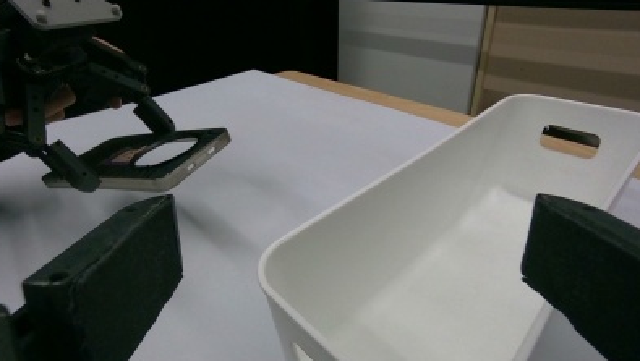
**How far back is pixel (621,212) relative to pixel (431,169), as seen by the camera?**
approximately 0.072 m

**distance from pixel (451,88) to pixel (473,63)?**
approximately 0.138 m

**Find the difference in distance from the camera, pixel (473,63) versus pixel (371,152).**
approximately 1.016 m

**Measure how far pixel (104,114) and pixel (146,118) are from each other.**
approximately 0.329 m

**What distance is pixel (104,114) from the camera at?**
approximately 0.575 m

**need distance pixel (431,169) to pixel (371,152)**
approximately 0.189 m

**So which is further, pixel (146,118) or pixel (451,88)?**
pixel (451,88)

